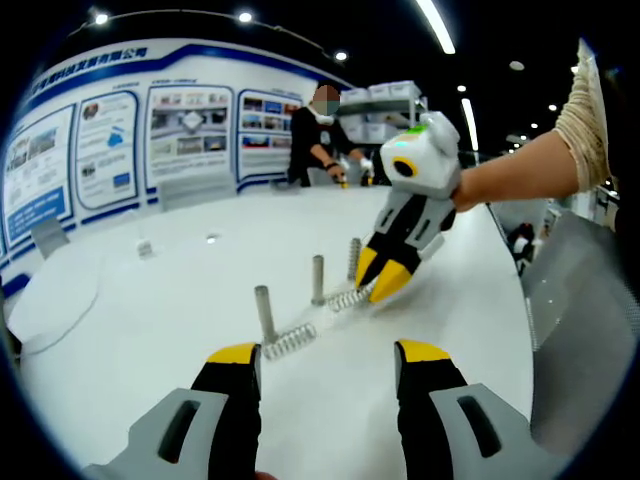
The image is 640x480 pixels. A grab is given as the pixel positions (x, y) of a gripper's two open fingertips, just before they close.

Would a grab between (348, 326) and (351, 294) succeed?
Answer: Yes

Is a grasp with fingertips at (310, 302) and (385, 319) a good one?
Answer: No

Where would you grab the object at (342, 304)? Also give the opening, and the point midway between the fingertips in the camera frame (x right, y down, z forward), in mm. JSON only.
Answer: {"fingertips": [[321, 328], [364, 294]], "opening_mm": 77, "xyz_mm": [23, 70, 221]}

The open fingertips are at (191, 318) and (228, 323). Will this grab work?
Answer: No

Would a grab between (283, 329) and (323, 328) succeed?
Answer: No

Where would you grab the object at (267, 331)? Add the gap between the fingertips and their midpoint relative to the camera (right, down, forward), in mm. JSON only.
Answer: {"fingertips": [[249, 305], [289, 324]], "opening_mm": 47, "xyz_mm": [-49, 62, 177]}

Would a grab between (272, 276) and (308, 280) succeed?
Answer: No

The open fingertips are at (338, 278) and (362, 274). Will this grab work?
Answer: No

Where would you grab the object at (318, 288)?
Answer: [[303, 284], [331, 280]]

